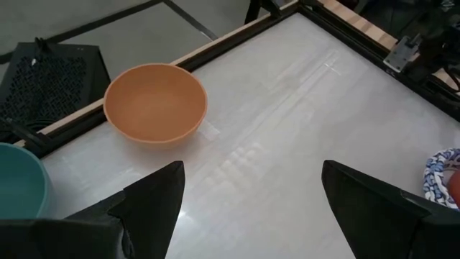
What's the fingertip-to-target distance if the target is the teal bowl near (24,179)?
Approximately 0.348 m.
